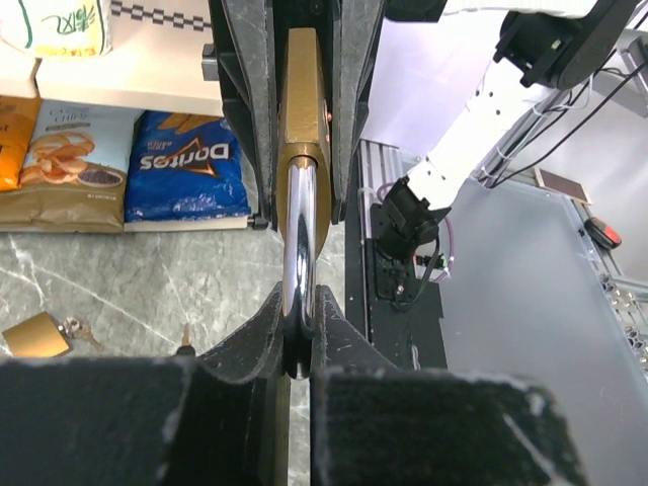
Say the depth of the point at (79, 143). Answer in centimetres. Round it.
=> 54 centimetres
Which is at a greater distance from the camera, the point at (79, 296) or the point at (169, 99)?
=> The point at (79, 296)
How far from the camera would you say the point at (414, 185) is (centimetres)? Round it.
=> 55 centimetres
Tell me if the point at (560, 287) is beyond 60 centimetres from the camera.
=> Yes
How far apart, point to point, are the point at (79, 296) and the point at (79, 143) (centimetres)? Round it.
=> 21 centimetres
How far apart are the point at (187, 190) and the point at (414, 185) in real space, point to point (centimetres)? Round it.
=> 31 centimetres
How far is the point at (169, 99) from the point at (560, 287) (centimetres)? Round it.
=> 73 centimetres
